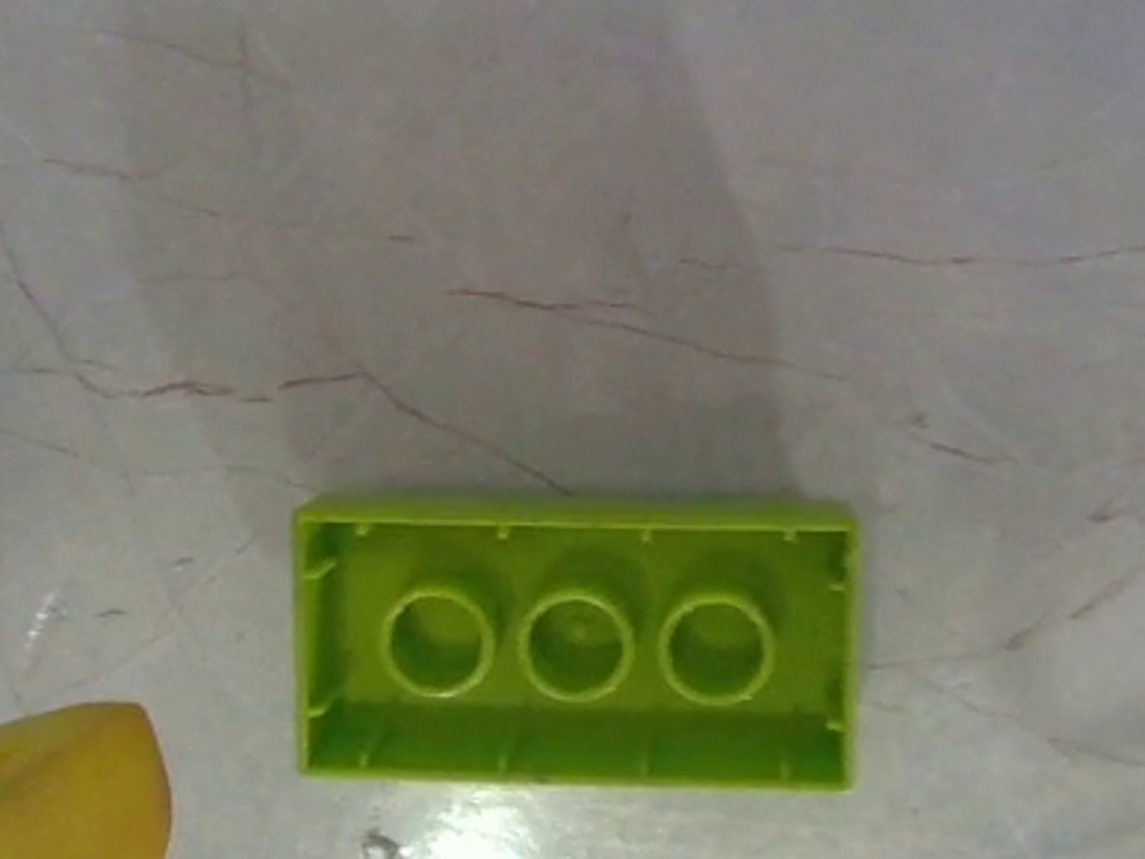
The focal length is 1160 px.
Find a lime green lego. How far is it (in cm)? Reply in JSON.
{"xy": [479, 639], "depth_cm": 13.5}
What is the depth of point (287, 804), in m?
0.147
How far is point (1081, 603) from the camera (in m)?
0.141
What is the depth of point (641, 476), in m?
0.142
